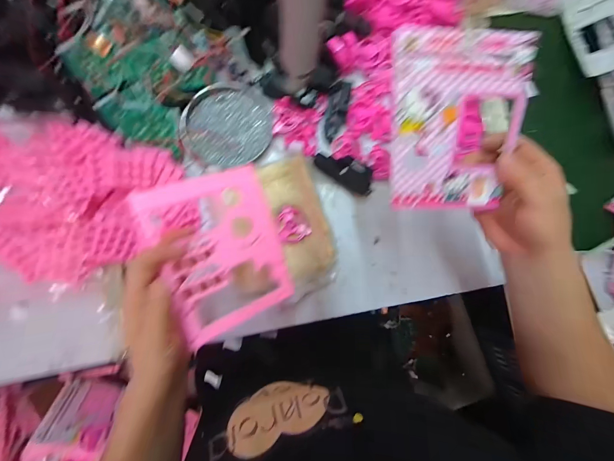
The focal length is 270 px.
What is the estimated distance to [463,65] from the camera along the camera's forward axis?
21.9 centimetres

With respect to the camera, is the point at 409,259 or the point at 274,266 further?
the point at 409,259

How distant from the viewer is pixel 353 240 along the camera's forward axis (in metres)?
0.440

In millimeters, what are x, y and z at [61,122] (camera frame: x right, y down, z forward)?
(-349, -154, 390)

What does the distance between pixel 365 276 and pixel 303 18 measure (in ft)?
1.111

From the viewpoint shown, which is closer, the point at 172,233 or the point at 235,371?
the point at 172,233

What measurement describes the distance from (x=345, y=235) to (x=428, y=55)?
27.1 centimetres

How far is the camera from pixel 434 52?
0.215 meters

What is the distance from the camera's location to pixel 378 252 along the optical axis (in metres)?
0.439

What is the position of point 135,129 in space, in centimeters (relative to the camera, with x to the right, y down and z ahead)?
(-24.7, -14.5, 39.5)

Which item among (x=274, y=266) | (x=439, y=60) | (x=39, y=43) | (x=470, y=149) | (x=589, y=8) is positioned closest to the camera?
(x=439, y=60)

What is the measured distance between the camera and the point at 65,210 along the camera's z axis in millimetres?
347

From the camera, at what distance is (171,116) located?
401mm

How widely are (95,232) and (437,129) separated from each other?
1.411ft

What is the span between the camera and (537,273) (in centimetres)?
27.4

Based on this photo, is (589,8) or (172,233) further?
(589,8)

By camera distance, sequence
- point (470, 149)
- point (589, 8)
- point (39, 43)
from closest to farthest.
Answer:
1. point (470, 149)
2. point (39, 43)
3. point (589, 8)

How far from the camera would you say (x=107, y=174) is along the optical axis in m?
0.372

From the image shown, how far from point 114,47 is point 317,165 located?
33.6 centimetres

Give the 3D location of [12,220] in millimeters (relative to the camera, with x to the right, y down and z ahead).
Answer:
(-404, -13, 376)

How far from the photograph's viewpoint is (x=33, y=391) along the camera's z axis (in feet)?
2.076

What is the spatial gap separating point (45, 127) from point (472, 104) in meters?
0.531

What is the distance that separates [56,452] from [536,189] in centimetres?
89.4
